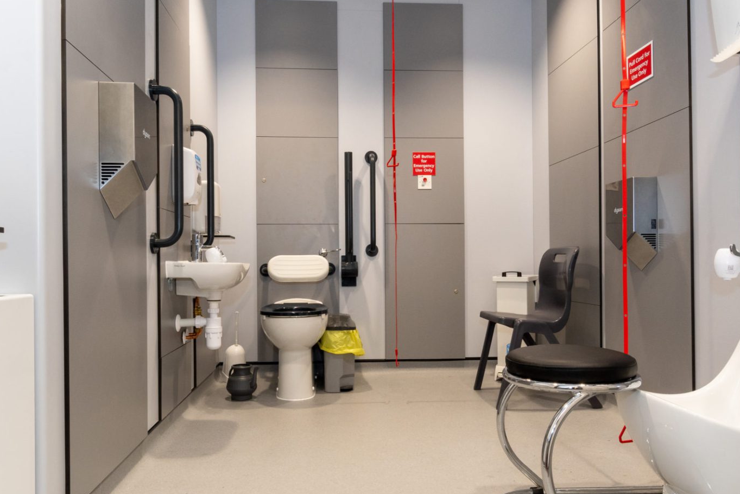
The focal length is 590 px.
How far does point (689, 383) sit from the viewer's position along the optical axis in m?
2.39

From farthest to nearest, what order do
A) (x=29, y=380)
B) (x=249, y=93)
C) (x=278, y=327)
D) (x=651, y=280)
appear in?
(x=249, y=93) → (x=278, y=327) → (x=651, y=280) → (x=29, y=380)

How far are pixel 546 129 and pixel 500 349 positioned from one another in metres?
1.55

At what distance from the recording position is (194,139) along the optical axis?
350cm

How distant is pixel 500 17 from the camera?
4.35 metres

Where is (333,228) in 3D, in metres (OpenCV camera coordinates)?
(-0.26, -0.13, 4.24)

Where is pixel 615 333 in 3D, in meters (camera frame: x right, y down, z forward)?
(1.28, 0.45, 3.04)

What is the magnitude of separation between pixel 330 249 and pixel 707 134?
8.32 ft

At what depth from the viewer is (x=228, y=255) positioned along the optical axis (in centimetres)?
414

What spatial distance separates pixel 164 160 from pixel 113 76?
704mm

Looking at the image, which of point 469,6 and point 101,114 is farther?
point 469,6

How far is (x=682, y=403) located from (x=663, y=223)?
1.09 metres

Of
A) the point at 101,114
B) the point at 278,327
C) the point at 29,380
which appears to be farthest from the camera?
the point at 278,327

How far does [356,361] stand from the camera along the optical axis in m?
4.23

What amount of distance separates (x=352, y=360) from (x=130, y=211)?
69.4 inches

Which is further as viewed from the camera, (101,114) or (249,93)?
(249,93)

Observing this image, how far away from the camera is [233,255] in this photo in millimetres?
4153

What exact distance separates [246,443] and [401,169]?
235 cm

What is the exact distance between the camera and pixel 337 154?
4.25m

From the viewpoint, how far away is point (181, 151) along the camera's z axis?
7.89ft

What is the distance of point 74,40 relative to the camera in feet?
5.72

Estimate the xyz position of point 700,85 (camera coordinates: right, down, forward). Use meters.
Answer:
(1.34, -0.65, 2.36)

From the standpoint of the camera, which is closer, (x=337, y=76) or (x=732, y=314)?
(x=732, y=314)
